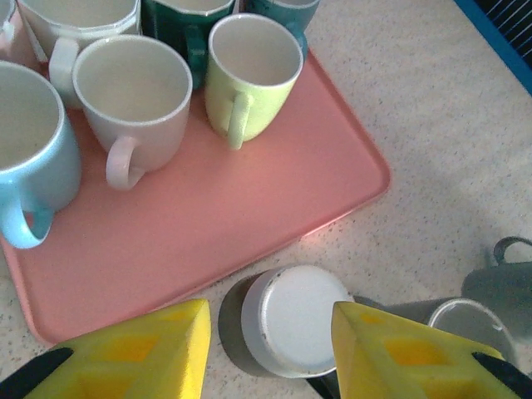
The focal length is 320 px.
- If someone said the handle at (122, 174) is to the right of the yellow mug at (255, 57) in this photo, would they be right?
(1) yes
(2) no
- (2) no
- In standard pixel coordinates, does the yellow mug at (255, 57) have a larger x-coordinate than the handle?
(1) yes
(2) no
- (1) yes
- Which of the dark green mug at (181, 24) or the handle leaves more empty space between itself and the top of the image?
(1) the dark green mug
(2) the handle
- (2) the handle
- Suppose the photo is turned upside down. Does the handle end up nearer the bottom than the dark green mug at (181, 24)?
(1) yes
(2) no
- (2) no
